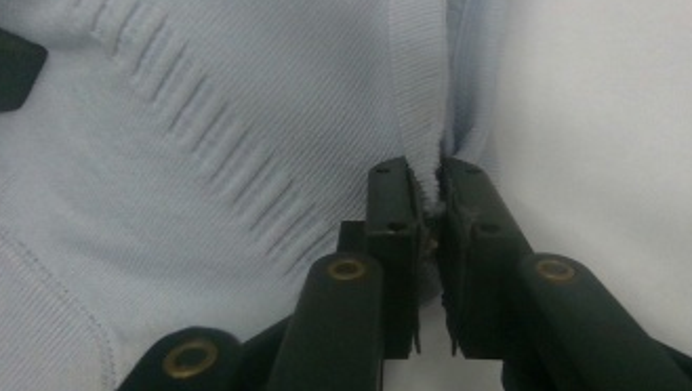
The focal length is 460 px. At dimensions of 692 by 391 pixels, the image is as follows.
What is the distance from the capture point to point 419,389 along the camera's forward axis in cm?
12.6

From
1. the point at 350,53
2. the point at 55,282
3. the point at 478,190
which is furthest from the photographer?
the point at 55,282

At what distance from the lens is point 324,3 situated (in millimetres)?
123

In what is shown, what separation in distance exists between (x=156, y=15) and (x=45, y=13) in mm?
37

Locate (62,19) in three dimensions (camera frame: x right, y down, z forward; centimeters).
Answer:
(-8.0, -5.0, 13.2)

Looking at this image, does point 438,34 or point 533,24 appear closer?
point 438,34

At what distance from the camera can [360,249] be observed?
0.279 ft

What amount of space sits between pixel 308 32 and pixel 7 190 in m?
0.108

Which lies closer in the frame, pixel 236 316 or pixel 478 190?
pixel 478 190

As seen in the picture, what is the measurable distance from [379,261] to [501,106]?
89mm

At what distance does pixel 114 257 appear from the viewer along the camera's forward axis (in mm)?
137

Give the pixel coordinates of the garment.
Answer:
(194, 80)

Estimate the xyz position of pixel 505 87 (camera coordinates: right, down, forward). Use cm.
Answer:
(5.3, -3.6, 14.6)

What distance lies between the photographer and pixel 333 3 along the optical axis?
122mm

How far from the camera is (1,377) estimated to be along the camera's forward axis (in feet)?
0.447

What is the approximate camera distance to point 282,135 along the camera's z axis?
12.2 centimetres

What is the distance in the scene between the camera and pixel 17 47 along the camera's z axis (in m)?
0.130

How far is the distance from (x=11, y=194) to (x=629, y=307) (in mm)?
188
